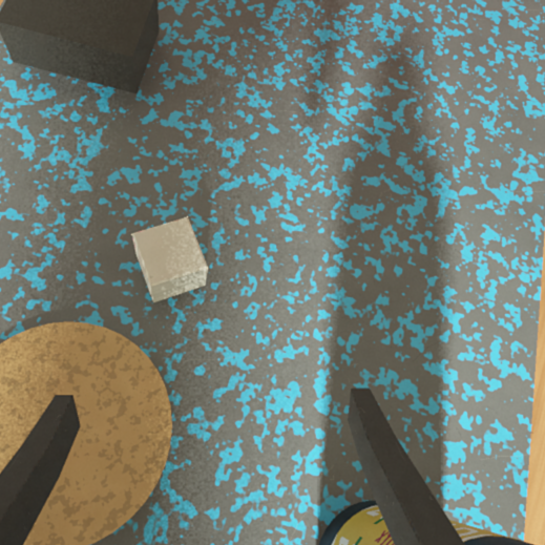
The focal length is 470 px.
In this image, the depth of the coaster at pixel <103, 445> is roughly 20.2 centimetres.
Taken left-right from the claw, the cube at pixel <170, 258> is located 2.3 centimetres to the left.
In the pointing direction, the distance still to close between the jaws and the surface at <333, 3> is 25.4 centimetres.
Pointing the fingers straight at the coaster calls for a shift of 5.1 centimetres to the left and 6.0 centimetres down.
